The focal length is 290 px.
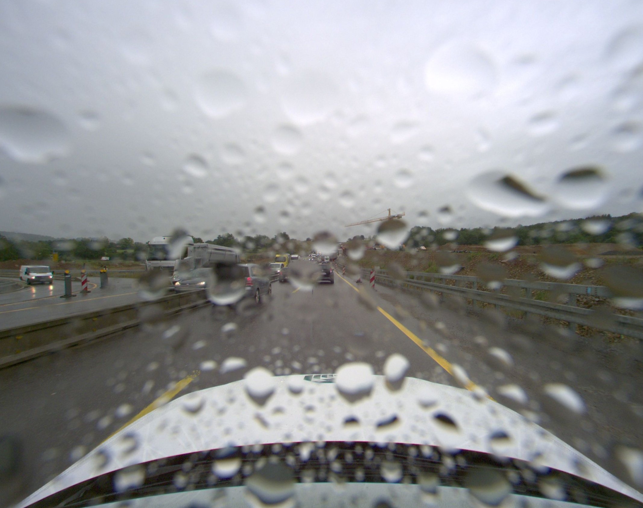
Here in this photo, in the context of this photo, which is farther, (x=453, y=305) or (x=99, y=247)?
(x=99, y=247)

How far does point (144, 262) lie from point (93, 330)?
1380cm

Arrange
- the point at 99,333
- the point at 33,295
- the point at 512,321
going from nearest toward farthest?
the point at 99,333
the point at 512,321
the point at 33,295

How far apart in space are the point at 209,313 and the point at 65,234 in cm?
1493

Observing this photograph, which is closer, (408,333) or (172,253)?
(408,333)

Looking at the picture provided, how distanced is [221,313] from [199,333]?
244 cm

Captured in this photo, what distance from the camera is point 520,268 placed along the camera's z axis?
18.4 m

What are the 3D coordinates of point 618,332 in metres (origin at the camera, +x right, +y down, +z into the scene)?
(4.72, 1.24, 4.59)

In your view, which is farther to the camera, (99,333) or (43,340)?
(99,333)

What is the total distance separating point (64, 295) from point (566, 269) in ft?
92.4

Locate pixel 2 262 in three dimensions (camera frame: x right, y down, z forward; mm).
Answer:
(-83926, 2342, 77471)

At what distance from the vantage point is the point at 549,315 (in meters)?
6.07

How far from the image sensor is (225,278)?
10364mm

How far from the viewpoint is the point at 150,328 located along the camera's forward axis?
7.20 m

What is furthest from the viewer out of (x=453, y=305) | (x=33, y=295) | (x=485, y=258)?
(x=485, y=258)

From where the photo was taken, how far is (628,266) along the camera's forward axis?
40.2 feet

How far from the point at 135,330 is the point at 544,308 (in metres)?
9.64

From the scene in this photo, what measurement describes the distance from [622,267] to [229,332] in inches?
629

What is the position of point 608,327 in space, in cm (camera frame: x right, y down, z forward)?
(475, 121, 478)

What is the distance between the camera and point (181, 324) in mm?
11809

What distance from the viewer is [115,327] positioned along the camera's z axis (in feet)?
22.3

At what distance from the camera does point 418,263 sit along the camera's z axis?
38016mm

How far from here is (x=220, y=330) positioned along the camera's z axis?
10122mm
